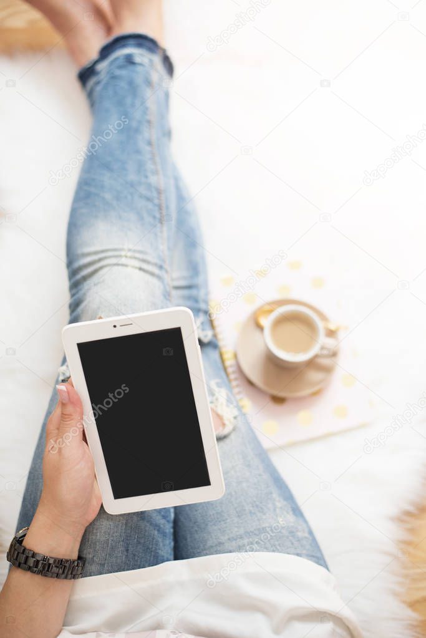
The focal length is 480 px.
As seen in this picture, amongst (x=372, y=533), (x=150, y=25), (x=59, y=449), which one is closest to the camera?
(x=59, y=449)

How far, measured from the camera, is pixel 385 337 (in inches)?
34.7

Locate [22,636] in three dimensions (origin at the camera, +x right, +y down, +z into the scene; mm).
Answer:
(-210, 351, 532)

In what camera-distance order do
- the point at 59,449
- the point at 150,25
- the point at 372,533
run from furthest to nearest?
the point at 150,25 > the point at 372,533 > the point at 59,449

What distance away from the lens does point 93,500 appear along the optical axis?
0.63 m

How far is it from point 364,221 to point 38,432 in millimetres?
738

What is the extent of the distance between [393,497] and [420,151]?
27.1 inches

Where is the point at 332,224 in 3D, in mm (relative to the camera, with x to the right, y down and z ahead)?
(240, -190, 962)

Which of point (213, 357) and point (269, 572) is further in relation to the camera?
point (213, 357)

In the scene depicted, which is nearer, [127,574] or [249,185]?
[127,574]

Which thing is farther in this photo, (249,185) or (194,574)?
(249,185)

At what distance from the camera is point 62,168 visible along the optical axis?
100cm

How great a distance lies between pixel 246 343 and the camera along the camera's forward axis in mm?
853

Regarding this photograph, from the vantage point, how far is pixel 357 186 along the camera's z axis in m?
0.98

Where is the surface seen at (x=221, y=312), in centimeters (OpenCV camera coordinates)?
(2, -1, 91)

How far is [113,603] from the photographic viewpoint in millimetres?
571

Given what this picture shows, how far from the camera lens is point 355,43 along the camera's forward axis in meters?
1.06

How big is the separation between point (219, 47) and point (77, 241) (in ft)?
2.01

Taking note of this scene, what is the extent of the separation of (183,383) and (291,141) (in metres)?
0.65

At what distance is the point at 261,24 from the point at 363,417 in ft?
2.88

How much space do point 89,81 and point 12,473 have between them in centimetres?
75

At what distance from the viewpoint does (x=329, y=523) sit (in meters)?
0.79

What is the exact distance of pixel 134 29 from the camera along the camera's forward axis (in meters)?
0.94
